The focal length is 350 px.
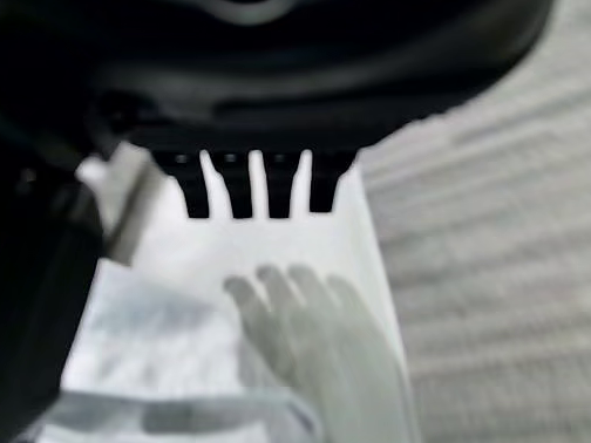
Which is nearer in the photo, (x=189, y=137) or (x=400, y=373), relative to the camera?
(x=189, y=137)

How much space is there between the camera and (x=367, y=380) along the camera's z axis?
0.174 m

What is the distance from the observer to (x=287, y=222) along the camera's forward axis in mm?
232

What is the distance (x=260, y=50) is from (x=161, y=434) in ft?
0.597

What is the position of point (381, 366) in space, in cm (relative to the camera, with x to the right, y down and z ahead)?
(4.3, 7.3, 18.1)

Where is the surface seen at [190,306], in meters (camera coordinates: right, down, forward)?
(-0.061, 0.049, 0.199)

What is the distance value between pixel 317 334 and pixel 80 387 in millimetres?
125

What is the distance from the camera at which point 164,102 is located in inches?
2.24

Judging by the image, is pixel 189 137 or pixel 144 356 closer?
pixel 189 137

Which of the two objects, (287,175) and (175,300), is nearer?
(287,175)

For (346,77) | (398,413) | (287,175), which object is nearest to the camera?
(346,77)

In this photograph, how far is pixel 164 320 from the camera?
19.2 cm

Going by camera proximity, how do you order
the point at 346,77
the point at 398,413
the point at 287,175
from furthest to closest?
the point at 398,413
the point at 287,175
the point at 346,77

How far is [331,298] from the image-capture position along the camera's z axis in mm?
204

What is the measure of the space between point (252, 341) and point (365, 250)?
0.307 feet

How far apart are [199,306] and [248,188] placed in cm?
10.9

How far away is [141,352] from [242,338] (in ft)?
0.180

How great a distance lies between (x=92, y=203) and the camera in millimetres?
64

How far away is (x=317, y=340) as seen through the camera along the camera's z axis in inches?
7.36

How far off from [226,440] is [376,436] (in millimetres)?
67

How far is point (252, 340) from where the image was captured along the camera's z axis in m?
0.187

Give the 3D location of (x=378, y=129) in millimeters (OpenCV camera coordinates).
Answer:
(16, -18, 72)

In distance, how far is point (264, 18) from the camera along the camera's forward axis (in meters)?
0.046
